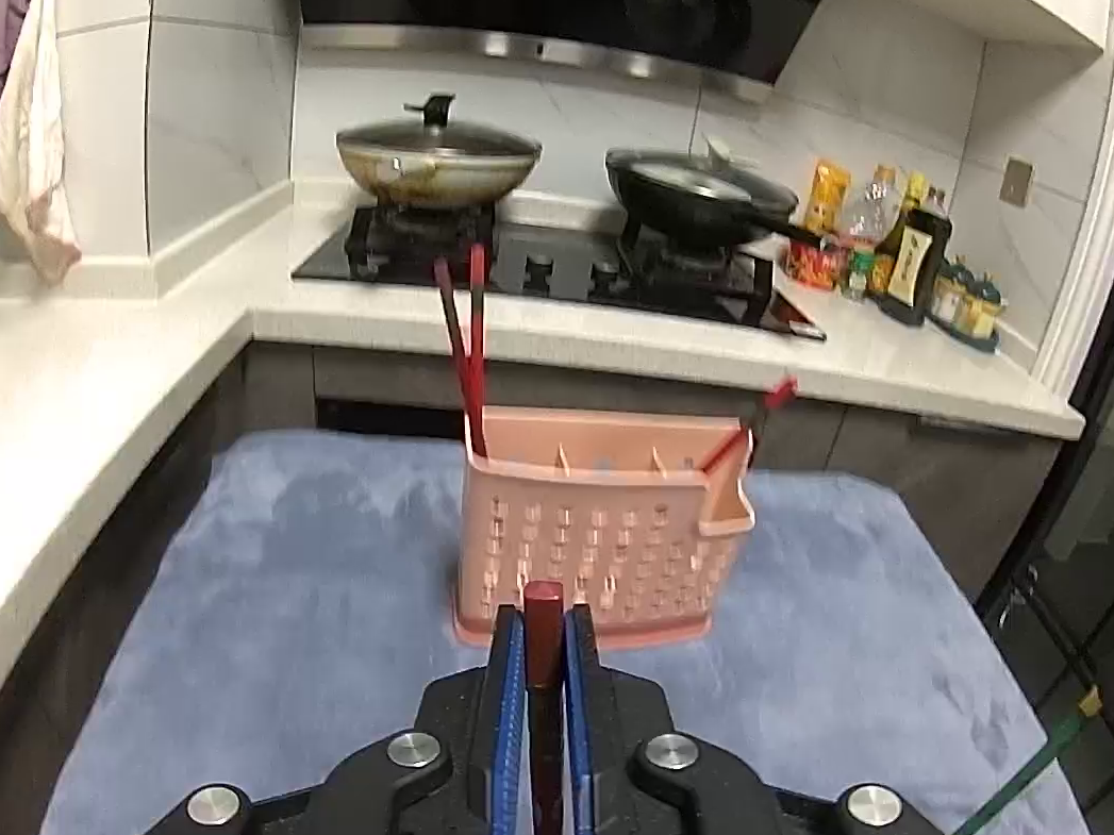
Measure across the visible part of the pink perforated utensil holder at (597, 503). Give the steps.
True size ≈ 15.7 cm
Edge pixels: (600, 643), (610, 411)
Size in pixels = √((610 − 600)² + (643 − 411)²) = 232 px
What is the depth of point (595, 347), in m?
0.768
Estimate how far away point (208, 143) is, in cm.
77.3
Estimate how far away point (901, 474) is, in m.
0.910
